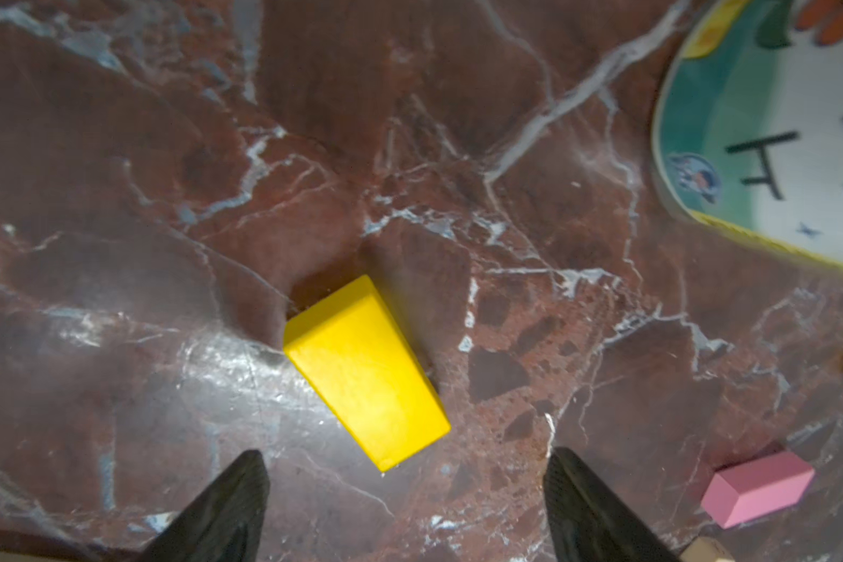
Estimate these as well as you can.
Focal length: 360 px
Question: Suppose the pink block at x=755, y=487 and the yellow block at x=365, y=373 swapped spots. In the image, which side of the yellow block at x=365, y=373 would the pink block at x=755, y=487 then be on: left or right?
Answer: left

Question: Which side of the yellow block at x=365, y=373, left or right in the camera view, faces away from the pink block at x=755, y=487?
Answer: left

